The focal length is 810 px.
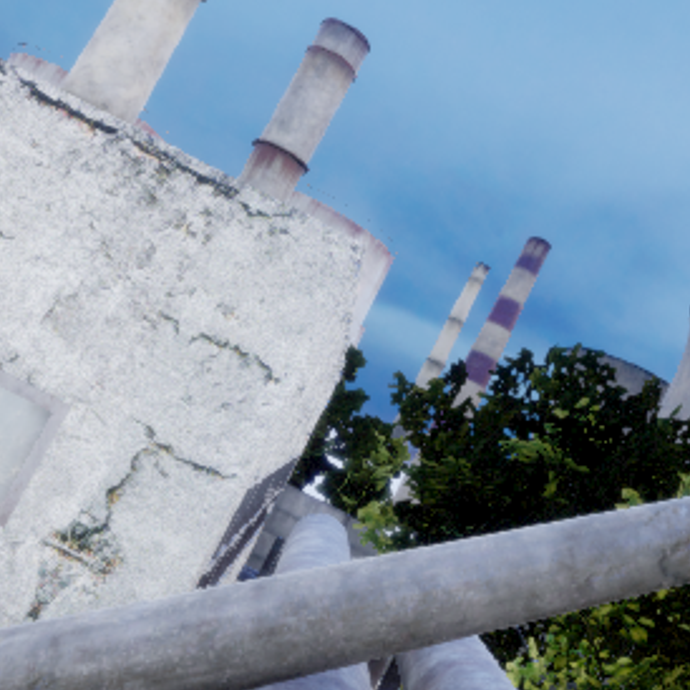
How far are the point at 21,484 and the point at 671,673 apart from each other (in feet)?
21.8

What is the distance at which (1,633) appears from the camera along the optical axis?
8.37 ft

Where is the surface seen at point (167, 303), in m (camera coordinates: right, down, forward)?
(-1.78, -0.41, 8.25)

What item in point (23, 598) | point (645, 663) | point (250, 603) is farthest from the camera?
point (23, 598)

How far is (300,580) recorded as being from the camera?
8.38 feet

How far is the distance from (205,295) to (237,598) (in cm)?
598

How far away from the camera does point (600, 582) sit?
2.50 meters

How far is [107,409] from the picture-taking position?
8.13 m

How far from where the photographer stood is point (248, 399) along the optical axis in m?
8.16

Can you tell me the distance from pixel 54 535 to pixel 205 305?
267 centimetres

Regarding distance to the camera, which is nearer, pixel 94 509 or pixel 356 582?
pixel 356 582

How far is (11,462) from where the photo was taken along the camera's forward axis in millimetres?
17073

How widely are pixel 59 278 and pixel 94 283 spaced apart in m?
0.35

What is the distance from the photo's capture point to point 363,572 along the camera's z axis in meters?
2.54

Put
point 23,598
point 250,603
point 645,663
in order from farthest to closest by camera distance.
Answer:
point 23,598, point 645,663, point 250,603

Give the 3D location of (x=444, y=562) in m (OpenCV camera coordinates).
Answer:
(0.32, 0.69, 2.54)

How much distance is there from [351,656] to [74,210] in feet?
22.6

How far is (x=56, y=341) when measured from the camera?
8.20m

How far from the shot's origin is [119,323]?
8.22 m

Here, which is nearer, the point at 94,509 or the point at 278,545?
the point at 278,545

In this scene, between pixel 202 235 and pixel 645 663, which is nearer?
pixel 645 663

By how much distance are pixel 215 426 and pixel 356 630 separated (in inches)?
229

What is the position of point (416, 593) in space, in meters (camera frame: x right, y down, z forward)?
(0.23, 0.77, 2.48)
